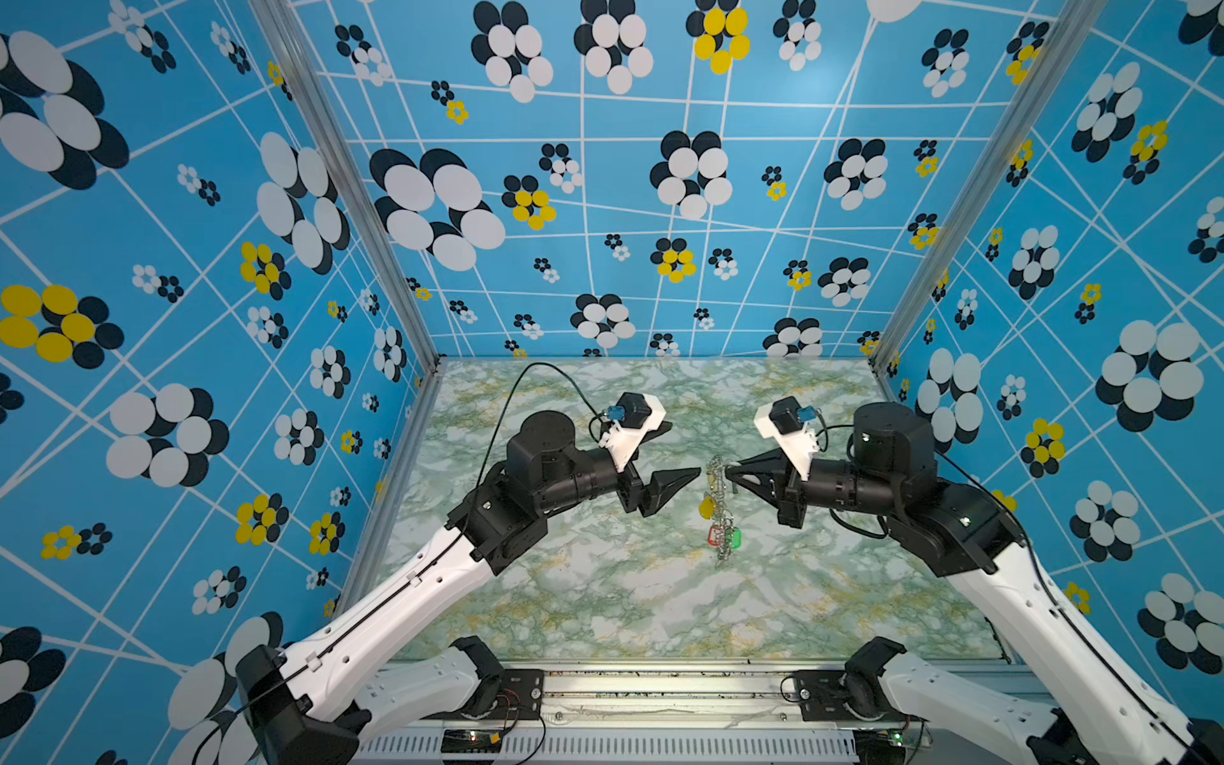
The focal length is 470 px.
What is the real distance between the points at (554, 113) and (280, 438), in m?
0.711
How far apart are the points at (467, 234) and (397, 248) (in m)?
0.161
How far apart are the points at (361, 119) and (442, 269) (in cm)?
31.1
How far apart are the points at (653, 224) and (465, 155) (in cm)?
38.1
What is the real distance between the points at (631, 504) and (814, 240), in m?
0.758
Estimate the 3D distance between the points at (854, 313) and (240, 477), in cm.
125.4
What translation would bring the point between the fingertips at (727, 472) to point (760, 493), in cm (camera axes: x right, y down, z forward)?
3.7, 2.4, -2.4
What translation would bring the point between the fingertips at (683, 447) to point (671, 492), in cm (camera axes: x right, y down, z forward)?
-1.9, 5.1, -3.5
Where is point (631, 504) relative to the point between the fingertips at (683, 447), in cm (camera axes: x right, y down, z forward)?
-6.9, 6.2, -5.5
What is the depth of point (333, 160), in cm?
83.9
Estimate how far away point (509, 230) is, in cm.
99.3
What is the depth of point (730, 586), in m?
0.862
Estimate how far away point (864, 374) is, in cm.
119.8
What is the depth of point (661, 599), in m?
0.848
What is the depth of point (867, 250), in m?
1.021
